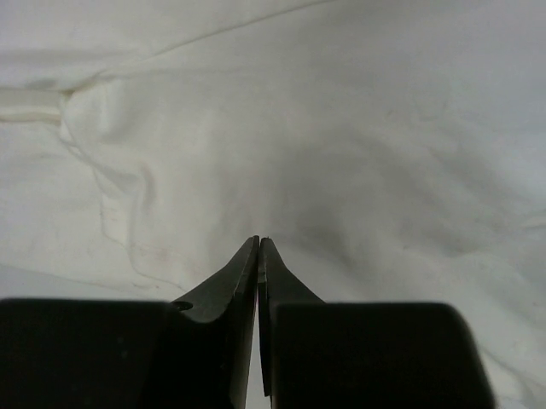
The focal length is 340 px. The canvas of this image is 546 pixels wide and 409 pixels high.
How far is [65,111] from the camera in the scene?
0.547 ft

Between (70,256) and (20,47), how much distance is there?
131mm

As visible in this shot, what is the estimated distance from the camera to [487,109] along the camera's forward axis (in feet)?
0.407

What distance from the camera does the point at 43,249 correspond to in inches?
9.20

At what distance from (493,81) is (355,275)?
0.339 ft

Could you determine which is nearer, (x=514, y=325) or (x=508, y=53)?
(x=508, y=53)

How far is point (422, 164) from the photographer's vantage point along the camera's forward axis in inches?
5.45

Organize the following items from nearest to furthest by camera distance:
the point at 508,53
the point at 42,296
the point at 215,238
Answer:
the point at 508,53, the point at 215,238, the point at 42,296

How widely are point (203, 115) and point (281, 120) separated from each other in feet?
0.125

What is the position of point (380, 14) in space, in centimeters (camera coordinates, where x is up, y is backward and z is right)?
(7.1, -12.1, 3.9)

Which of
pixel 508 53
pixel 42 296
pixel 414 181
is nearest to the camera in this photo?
pixel 508 53

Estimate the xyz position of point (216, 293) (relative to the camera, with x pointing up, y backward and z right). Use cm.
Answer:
(-2.2, -8.6, -1.5)

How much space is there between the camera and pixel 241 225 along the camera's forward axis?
17.9cm

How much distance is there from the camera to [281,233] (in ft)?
0.568

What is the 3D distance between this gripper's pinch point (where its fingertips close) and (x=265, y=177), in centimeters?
3.5

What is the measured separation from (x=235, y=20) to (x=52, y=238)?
190 mm

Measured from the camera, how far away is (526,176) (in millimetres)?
130

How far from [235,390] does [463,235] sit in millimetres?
122

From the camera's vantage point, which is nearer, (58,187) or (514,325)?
(514,325)

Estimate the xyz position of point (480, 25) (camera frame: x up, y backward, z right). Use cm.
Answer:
(6.4, -11.4, 7.2)

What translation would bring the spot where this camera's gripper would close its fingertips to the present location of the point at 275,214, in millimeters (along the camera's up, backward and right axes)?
(14, -20, 8)

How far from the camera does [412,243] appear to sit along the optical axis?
0.509 ft

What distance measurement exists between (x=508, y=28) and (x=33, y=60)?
0.207m

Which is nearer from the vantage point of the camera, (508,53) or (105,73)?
(508,53)

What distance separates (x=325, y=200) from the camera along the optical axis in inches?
6.23

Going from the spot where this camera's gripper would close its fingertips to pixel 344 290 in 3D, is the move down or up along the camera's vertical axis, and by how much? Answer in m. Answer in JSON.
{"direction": "down", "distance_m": 0.026}

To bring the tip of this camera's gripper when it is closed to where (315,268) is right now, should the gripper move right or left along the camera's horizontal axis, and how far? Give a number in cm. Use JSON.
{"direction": "right", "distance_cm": 2.9}
